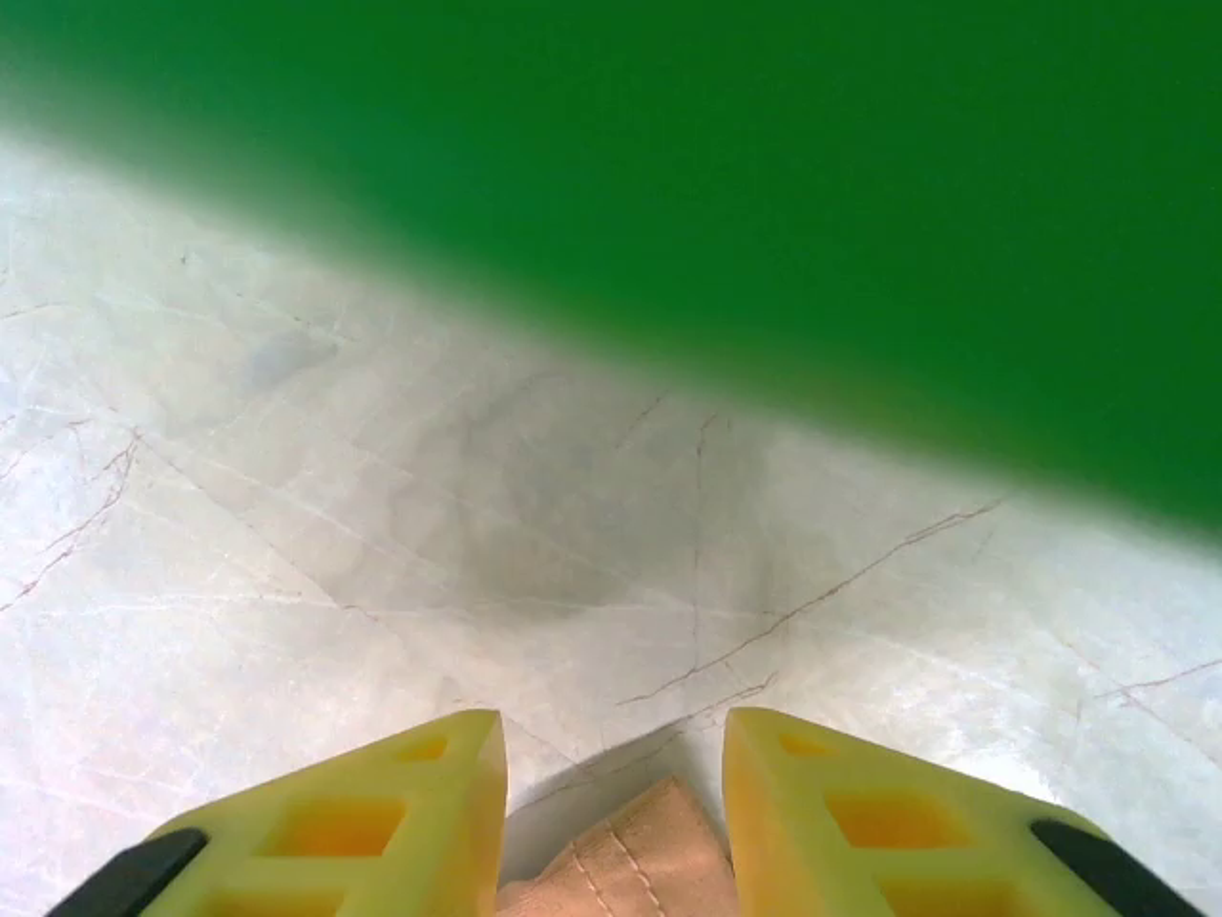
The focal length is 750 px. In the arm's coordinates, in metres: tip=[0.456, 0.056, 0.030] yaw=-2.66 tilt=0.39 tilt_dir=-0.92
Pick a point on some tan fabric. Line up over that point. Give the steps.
Tan fabric: at (652, 860)
Where the gripper would land: (621, 695)
Error right in the picture ≈ 0.004 m
Error up in the picture ≈ -0.023 m
Picture right, in the arm's axes = (cos(yaw), sin(yaw)) = (cos(-2.66), sin(-2.66)) = (-0.886, -0.463)
Picture up, in the arm's axes = (-sin(yaw), cos(yaw)) = (0.463, -0.886)
Move = error right × picture right + error up × picture up = 0.004 × (-0.886, -0.463) + (-0.023) × (0.463, -0.886) = (-0.014, 0.019) m
New position = tip + move = (0.456, 0.056) + (-0.014, 0.019) = (0.442, 0.075) m
Length of the move = √((-0.014)² + 0.019²) = 0.024 m
Lined up before the move (within 0.02 m)? 0.024 ≥ 0.02, so no
